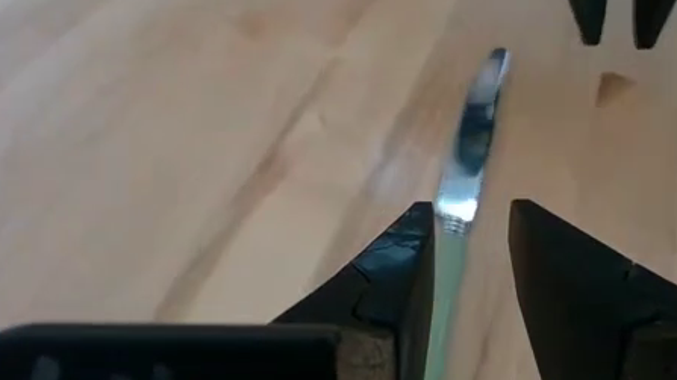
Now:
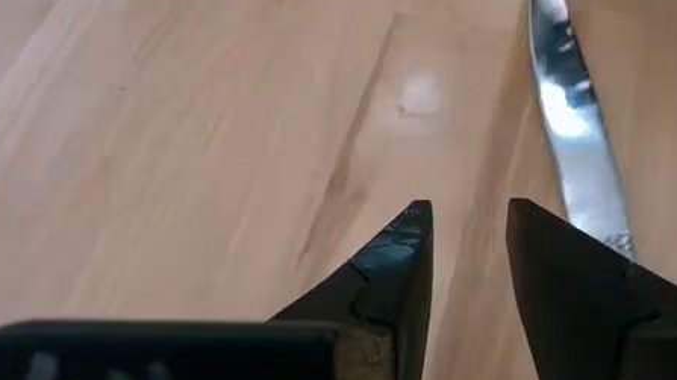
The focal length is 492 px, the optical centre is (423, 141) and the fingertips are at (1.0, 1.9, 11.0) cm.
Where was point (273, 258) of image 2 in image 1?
[204, 211]
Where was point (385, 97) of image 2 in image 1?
[313, 111]
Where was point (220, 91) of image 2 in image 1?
[190, 95]
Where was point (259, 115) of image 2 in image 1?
[216, 114]
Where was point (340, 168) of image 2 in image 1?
[268, 156]
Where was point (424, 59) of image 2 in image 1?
[348, 89]
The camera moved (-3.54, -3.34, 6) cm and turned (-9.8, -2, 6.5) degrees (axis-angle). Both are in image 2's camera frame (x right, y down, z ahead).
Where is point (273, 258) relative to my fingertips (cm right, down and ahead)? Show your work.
Match in image 1: (204, 211)
Lens distortion: small
Without the rotation = (204, 211) rotated by (9.8, 2, -6.5) degrees = (231, 149)
Disparity in y = 149 − 258 = -109 px
Pixels from centre = 149 − 141 = 8 px
Depth = (focal length × move down − pixels from centre × move ahead) ÷ disparity = (492 × (-3.34) − 8 × 6) ÷ (-109) = (-1643.28 − 48) ÷ (-109) = -1691.28 ÷ (-109) = 15.5 cm
Right of the camera = (x − centre x) × depth ÷ focal length = (273 − 423) × 15.5 ÷ 492 = -4.7 cm
Down from the camera = (y − centre y) × depth ÷ focal length = (258 − 141) × 15.5 ÷ 492 = 3.7 cm
From the fingertips = (right, down, depth) − fingertips = (-4.7, 3.7, 15.5) − (1.0, 1.9, 11.0) = (-5.7, 1.8, 4.5) cm
Between the fingers? no
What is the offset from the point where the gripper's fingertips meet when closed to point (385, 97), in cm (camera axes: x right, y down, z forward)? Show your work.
Match in image 1: (313, 111)
Lens distortion: small
Without the rotation = (313, 111) rotated by (9.8, 2, -6.5) degrees = (321, 38)
Disparity in x = 321 − 385 = -64 px
Pixels from centre = 321 − 423 = -102 px
Depth = (focal length × move right − pixels from centre × move ahead) ÷ disparity = (492 × (-3.54) − (-102) × 6) ÷ (-64) = (-1741.68 − (-612)) ÷ (-64) = -1129.68 ÷ (-64) = 17.7 cm
Right of the camera = (x − centre x) × depth ÷ focal length = (385 − 423) × 17.7 ÷ 492 = -1.4 cm
Down from the camera = (y − centre y) × depth ÷ focal length = (97 − 141) × 17.7 ÷ 492 = -1.6 cm
From the fingertips = (right, down, depth) − fingertips = (-1.4, -1.6, 17.7) − (1.0, 1.9, 11.0) = (-2.4, -3.5, 6.7) cm
Between the fingers? no
